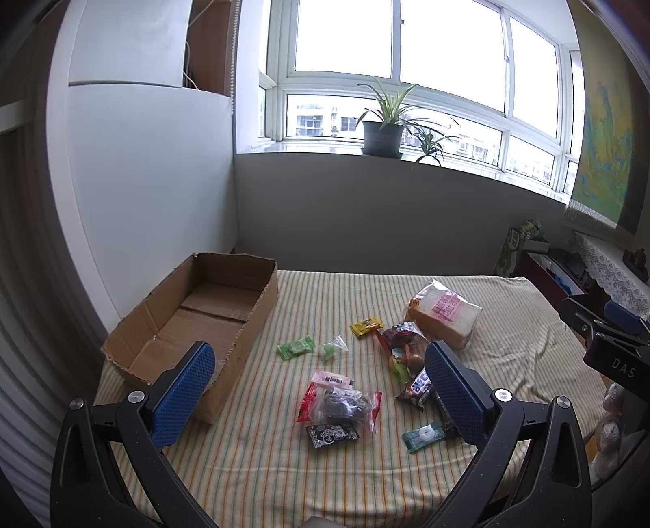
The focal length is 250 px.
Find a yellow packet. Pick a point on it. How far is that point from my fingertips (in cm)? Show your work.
Where the fingertips would meet: pixel (319, 334), depth ≈ 13.1 cm
Yellow packet: pixel (360, 329), depth ≈ 34.7 cm
Forward = object depth - fingertip depth = 34.7 - 13.1 = 21.6 cm
Right of the fingertips ≈ 5.7 cm
Down from the fingertips ≈ 5.0 cm
Straight-line distance = √(forward² + right² + down²) = √(21.6² + 5.7² + 5.0²) = 22.9 cm
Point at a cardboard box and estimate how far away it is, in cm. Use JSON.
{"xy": [217, 299], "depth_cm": 38.6}
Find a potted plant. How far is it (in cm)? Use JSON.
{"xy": [382, 136], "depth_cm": 70.2}
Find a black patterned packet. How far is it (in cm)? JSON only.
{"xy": [321, 435], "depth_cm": 20.6}
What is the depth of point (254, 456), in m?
0.188
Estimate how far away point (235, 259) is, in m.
0.399
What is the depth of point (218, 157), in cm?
62.5
